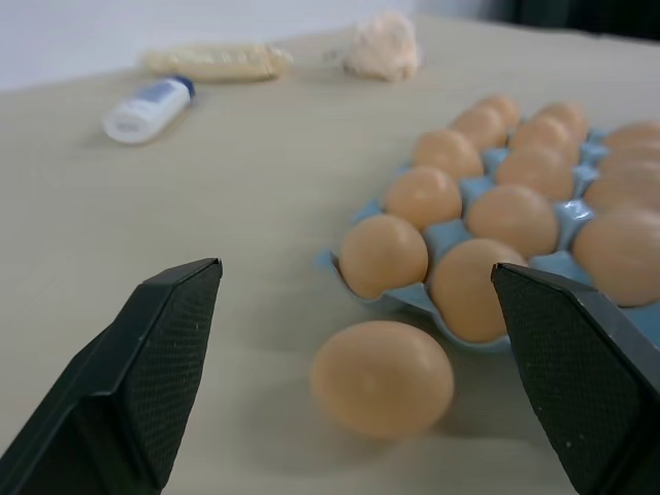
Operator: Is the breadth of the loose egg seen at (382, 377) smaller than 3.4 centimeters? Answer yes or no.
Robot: no
